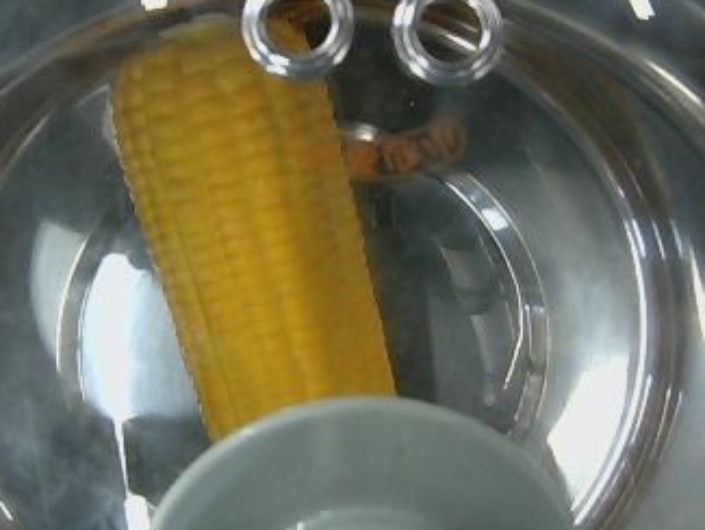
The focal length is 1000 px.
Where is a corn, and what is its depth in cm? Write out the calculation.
Position in the image: (228, 146)
Opposite edges: (148, 246), (349, 193)
Size in pixels = sqrt((349 - 148)^2 + (246 - 193)^2) = 208 px
Real size ≈ 4.7 cm
Distance = focal length * real size / size in pixels = 1000 * 4.7 / 208 = 22.6 cm
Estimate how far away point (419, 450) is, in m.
0.15
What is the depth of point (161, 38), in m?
0.20
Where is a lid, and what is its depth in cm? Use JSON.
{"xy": [658, 216], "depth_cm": 24.5}
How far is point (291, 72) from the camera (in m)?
0.20
